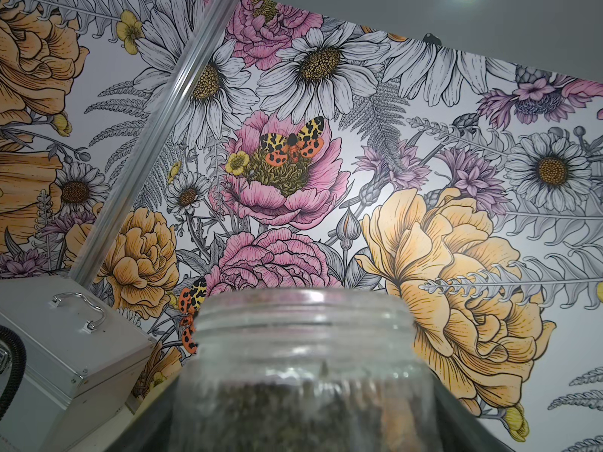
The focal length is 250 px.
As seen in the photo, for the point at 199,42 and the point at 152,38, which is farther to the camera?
the point at 199,42

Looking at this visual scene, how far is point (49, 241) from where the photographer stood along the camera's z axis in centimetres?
58.6

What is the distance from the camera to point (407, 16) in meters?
0.525

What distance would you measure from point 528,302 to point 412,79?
428mm

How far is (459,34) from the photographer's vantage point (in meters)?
0.496

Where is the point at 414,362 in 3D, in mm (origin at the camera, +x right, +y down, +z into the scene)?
(33, 37, 71)

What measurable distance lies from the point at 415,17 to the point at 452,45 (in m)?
0.090

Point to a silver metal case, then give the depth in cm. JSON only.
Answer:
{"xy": [50, 336], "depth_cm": 39.2}

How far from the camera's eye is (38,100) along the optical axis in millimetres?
484

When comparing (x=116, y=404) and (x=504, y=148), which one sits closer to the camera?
(x=504, y=148)

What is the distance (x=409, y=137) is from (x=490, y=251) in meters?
0.239

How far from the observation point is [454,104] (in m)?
0.480

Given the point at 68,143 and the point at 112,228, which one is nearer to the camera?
the point at 68,143

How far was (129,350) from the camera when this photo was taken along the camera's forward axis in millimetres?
445

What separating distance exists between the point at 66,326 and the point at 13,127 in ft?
1.137

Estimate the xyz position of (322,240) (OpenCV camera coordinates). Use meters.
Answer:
(0.042, 0.028, 0.503)

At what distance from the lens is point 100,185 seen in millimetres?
625

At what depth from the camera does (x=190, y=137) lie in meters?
0.658
